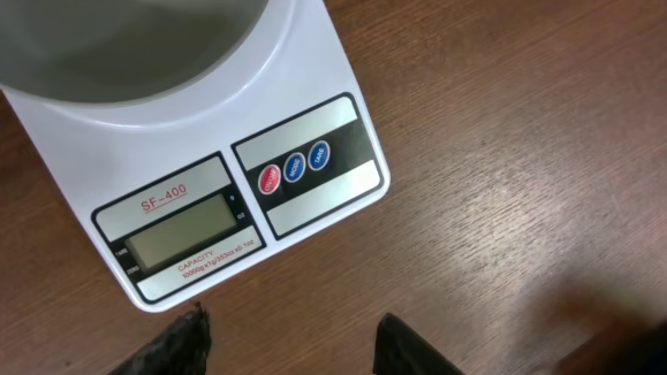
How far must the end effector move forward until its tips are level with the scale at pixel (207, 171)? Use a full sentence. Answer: Measured along the approach axis, the fingertips are short of the scale at pixel (207, 171) by 4.0 in.
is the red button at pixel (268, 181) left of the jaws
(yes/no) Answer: Yes
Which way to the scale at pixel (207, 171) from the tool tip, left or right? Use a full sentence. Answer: The scale at pixel (207, 171) lies to the gripper's left.
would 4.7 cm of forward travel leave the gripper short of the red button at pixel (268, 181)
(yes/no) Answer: Yes
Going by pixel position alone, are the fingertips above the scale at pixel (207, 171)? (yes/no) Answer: No.
